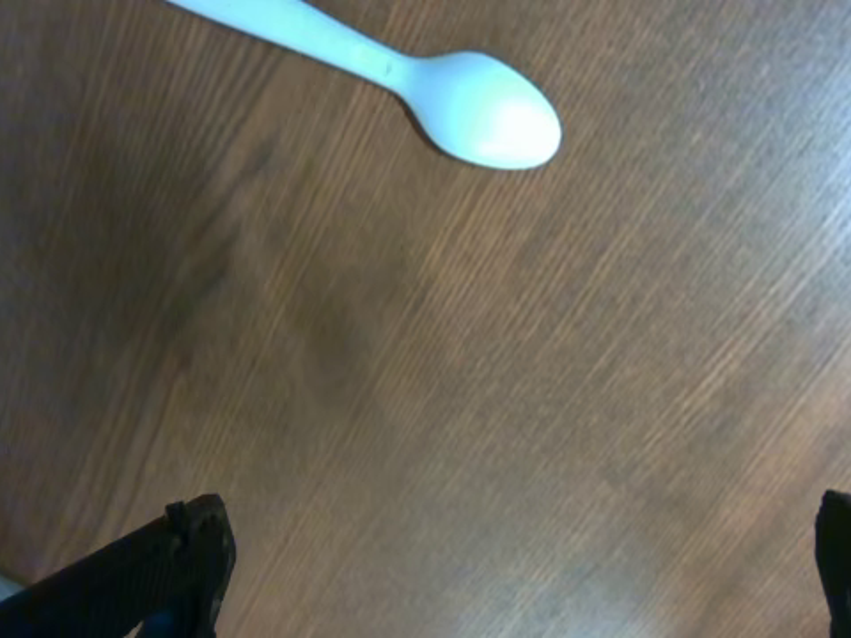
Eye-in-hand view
Please estimate the fingertips' distance from the white handle. Round it. Spell it out.

Eighteen centimetres.

Could you work out how far sideways the hand has to go to line up with the white spoon? Round it. Spell it out.

One centimetre left.

What is the remaining forward travel for the fingers to reach the white spoon? Round it. Spell it out.

Thirteen centimetres.

